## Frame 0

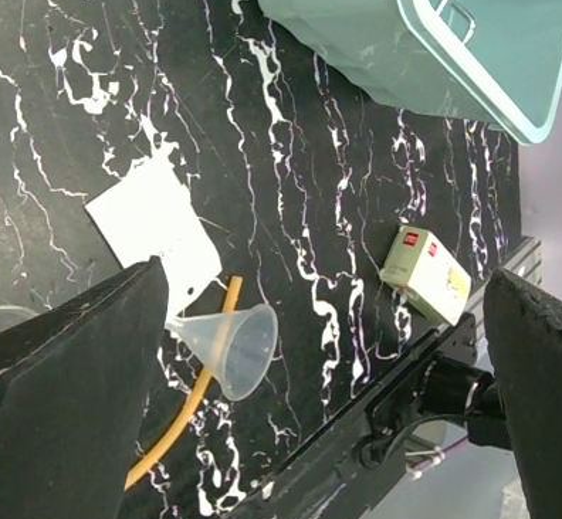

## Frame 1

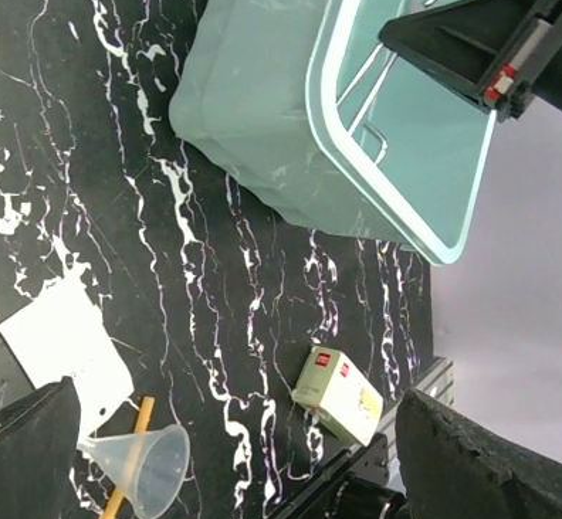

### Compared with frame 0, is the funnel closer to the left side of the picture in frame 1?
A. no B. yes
B

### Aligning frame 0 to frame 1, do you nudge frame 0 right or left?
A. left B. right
A

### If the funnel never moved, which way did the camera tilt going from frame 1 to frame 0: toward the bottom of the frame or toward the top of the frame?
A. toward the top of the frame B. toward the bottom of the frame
B

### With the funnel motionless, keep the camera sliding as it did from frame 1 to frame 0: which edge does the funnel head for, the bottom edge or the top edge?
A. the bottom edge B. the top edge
B

